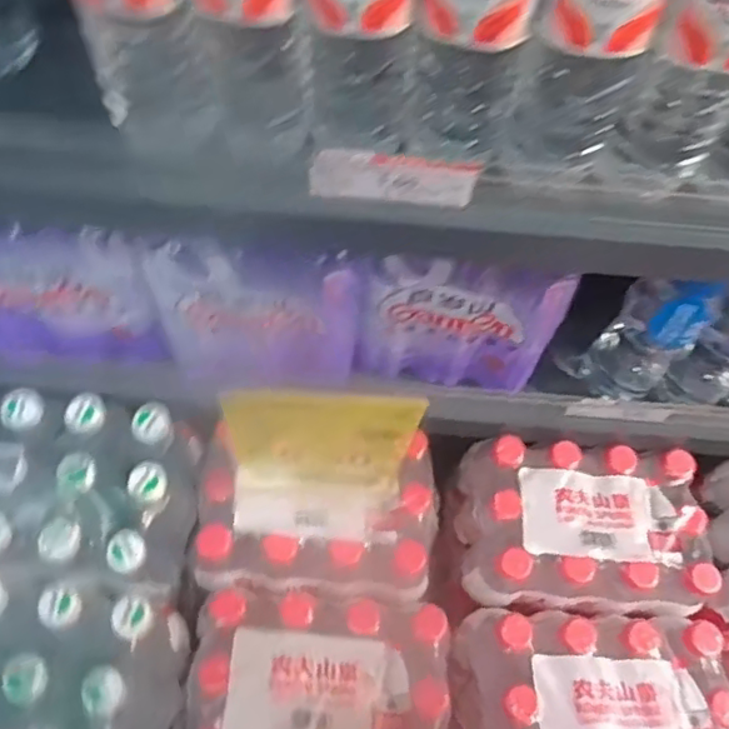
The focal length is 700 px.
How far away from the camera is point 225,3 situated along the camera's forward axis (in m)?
0.366

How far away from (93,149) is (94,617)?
431 millimetres

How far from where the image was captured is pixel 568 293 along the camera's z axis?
59.0 cm

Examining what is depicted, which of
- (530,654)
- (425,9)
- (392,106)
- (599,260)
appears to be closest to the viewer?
(425,9)

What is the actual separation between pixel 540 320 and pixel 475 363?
9.4 cm

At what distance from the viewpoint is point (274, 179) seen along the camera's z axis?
1.466ft

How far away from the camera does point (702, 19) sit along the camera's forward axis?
360 millimetres

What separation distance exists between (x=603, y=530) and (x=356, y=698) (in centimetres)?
28.3

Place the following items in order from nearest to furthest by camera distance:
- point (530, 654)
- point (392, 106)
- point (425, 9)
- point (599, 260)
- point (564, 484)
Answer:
point (425, 9) → point (392, 106) → point (599, 260) → point (530, 654) → point (564, 484)

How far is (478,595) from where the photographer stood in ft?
2.369

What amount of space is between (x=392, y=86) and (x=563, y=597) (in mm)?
530

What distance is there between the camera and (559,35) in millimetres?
371

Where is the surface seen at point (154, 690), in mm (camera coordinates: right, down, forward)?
(-194, 301, 643)

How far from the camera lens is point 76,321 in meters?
0.632

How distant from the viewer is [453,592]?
0.812m

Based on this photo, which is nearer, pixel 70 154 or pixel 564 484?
pixel 70 154

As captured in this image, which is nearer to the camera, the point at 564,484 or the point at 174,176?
the point at 174,176

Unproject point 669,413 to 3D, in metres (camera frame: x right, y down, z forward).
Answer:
(0.308, 0.049, 0.716)

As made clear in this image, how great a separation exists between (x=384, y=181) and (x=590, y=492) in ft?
1.371

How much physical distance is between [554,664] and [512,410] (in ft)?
0.798

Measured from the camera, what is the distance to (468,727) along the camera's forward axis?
2.251ft

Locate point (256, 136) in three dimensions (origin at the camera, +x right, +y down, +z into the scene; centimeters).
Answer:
(-6.6, -13.9, 43.3)
